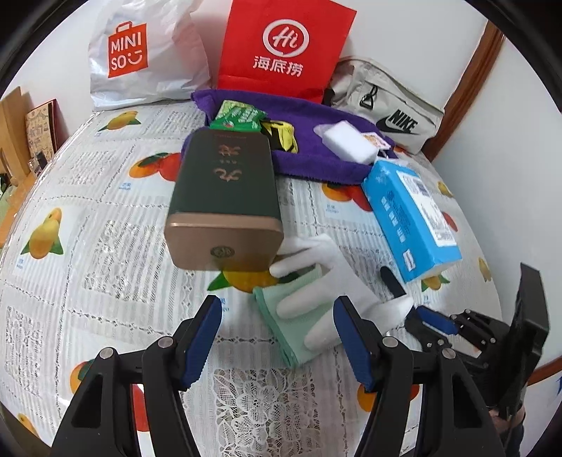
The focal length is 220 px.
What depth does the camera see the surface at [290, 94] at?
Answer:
37.1 centimetres
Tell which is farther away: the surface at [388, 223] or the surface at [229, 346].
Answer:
The surface at [388, 223]
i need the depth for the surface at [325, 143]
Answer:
32.1 centimetres
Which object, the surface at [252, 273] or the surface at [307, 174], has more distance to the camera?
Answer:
The surface at [307, 174]
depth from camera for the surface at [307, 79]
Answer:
34.2 centimetres
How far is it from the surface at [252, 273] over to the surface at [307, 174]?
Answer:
14.4 centimetres
